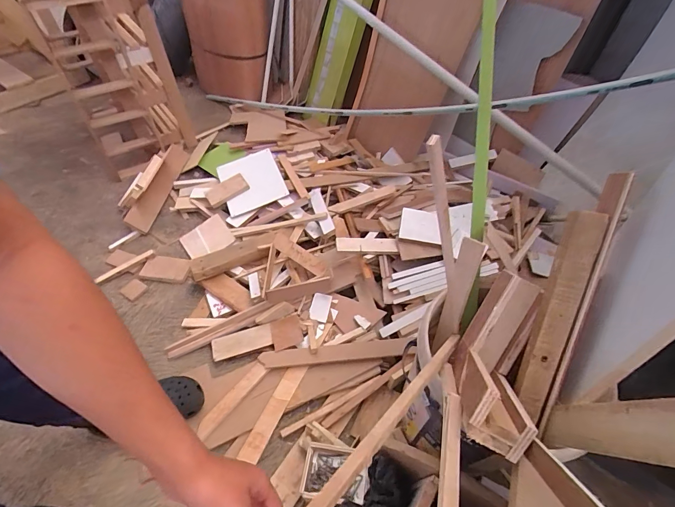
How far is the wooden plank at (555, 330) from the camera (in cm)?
50.2
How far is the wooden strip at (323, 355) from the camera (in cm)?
90.4
